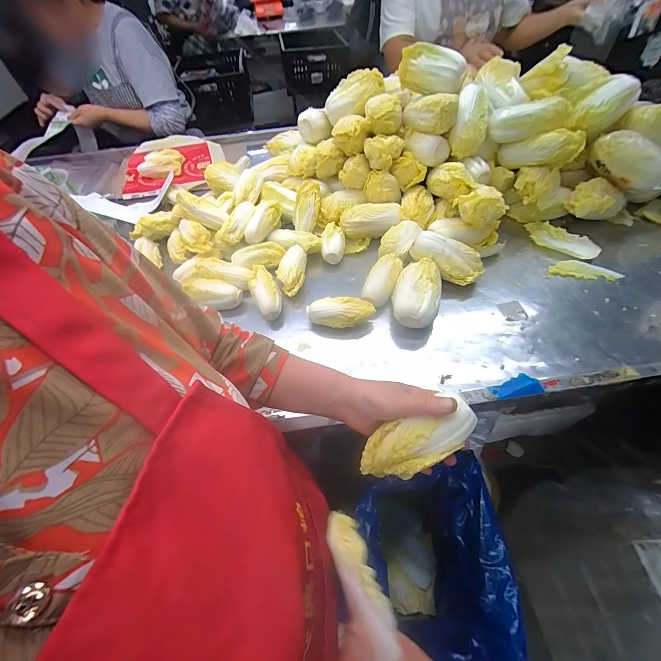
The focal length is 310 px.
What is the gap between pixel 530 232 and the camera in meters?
0.684

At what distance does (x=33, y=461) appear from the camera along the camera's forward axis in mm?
131

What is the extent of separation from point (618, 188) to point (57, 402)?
0.911 metres

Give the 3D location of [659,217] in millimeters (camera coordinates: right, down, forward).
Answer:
(726, -249, 685)

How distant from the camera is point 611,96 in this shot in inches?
23.59

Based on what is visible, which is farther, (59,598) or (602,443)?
(602,443)

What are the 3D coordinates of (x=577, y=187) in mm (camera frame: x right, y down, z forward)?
(514, -298, 647)

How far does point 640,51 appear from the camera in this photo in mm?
1143

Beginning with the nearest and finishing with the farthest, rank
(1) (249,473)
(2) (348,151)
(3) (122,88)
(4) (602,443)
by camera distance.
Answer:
(1) (249,473) < (2) (348,151) < (4) (602,443) < (3) (122,88)

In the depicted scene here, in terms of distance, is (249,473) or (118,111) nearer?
(249,473)

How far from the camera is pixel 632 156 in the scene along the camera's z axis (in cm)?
56.4

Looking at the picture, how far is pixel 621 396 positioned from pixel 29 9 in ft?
6.794

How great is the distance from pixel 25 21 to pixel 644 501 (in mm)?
2130

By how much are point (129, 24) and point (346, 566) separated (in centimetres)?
146.2

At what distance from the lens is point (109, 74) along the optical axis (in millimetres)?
1019

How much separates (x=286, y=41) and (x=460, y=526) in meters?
2.418

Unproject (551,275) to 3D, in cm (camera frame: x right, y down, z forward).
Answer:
(43.6, -10.8, 61.3)

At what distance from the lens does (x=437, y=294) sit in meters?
0.532

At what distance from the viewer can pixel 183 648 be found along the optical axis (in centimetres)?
14.4

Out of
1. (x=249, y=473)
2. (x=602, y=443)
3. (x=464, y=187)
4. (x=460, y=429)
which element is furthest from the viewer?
(x=602, y=443)

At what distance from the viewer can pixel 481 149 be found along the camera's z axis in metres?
0.657

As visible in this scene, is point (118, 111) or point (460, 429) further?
point (118, 111)

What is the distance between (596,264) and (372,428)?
1.954 ft
